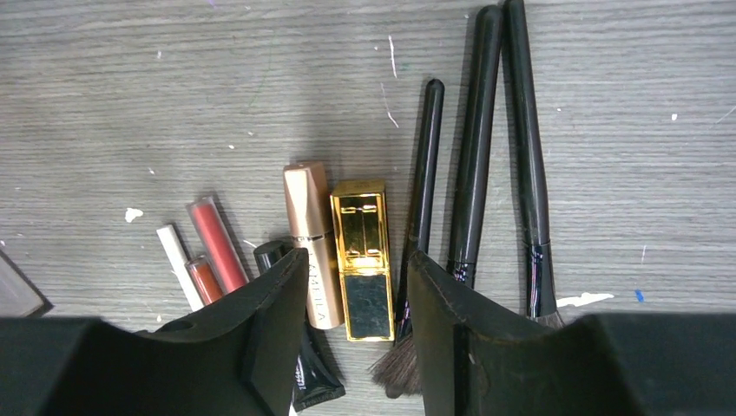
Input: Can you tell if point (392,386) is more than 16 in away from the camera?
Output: No.
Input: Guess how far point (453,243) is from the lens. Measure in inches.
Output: Approximately 6.9 in.
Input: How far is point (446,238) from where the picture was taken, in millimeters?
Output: Approximately 184 mm.
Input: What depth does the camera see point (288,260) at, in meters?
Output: Approximately 0.129 m.
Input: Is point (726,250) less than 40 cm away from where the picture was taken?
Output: Yes.
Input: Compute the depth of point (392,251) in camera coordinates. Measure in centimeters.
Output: Approximately 18.8 cm.
